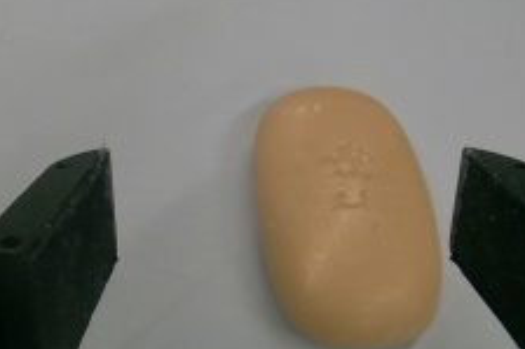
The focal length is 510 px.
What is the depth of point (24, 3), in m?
0.220
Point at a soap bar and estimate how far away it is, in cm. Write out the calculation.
Location: (345, 214)
Edges: (332, 87), (361, 348)
Apparent span = √((361 − 332)² + (348 − 87)²) = 263 px
Physical span ≈ 8.6 cm
Depth = focal length × physical span ÷ apparent span = 510 × 8.6 ÷ 263 = 16.7 cm
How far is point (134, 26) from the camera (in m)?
0.218
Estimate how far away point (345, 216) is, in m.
0.152
